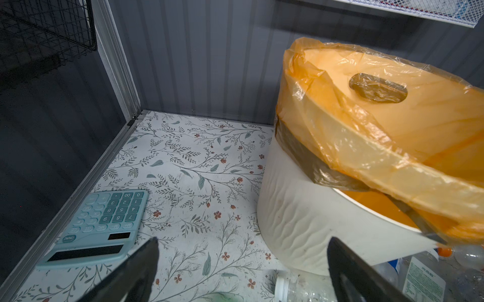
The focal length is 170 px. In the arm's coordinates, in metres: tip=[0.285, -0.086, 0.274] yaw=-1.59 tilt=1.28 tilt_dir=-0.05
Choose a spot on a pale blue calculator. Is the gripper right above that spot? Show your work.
Pale blue calculator: at (98, 237)
Where the gripper would land: below the picture
Gap right in the picture: about -0.222 m
Gap up in the picture: about 0.088 m
Picture right, in the arm's axes = (cos(yaw), sin(yaw)) = (cos(-1.59), sin(-1.59)) = (-0.019, -1.000)
Picture up, in the arm's axes = (-sin(yaw), cos(yaw)) = (1.000, -0.019)
Move = gap right * picture right + gap up * picture up = -0.222 * (-0.019, -1.000) + 0.088 * (1.000, -0.019) = (0.092, 0.220) m
Target = tip + move = (0.285, -0.086) + (0.092, 0.220) = (0.377, 0.134) m
Distance to move = sqrt(0.092^2 + 0.220^2) = 0.238 m
Lined up (within 0.02 m)? 0.238 >= 0.02, so no
